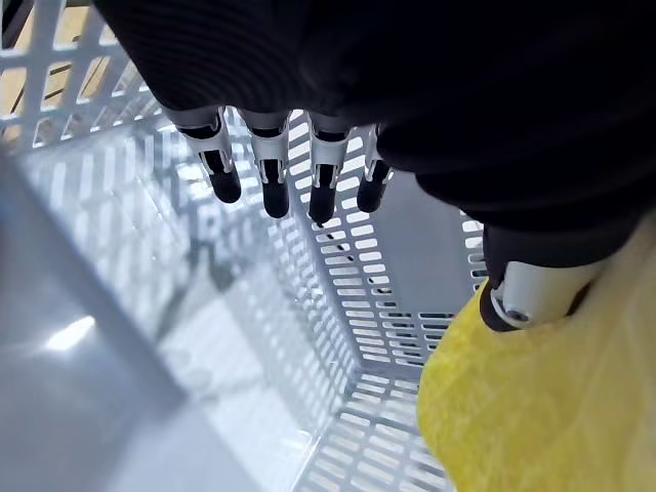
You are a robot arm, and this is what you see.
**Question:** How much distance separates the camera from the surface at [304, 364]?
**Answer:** 32.5 cm

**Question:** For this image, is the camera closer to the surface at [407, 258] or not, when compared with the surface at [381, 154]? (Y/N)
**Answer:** N

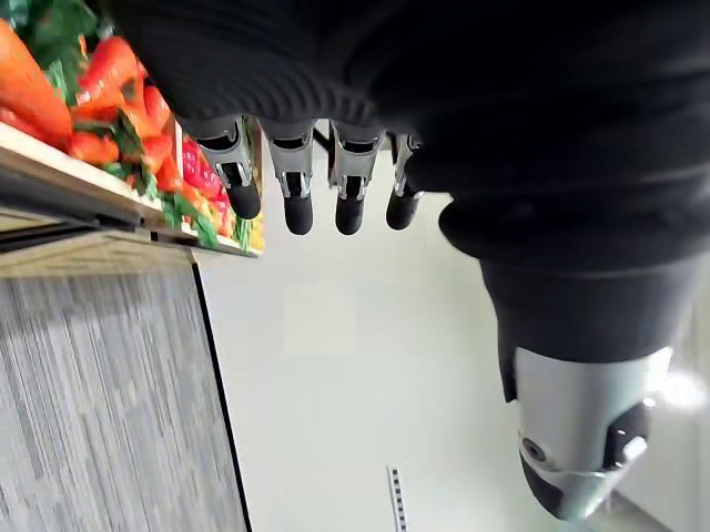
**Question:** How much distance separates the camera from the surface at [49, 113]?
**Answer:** 27.4 cm

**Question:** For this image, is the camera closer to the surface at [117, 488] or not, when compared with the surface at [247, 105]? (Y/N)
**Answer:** N

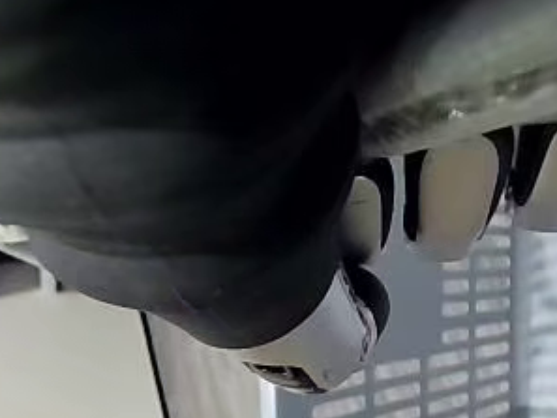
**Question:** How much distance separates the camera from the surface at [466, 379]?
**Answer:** 29.8 cm

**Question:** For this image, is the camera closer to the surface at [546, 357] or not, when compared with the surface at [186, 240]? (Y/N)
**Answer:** N

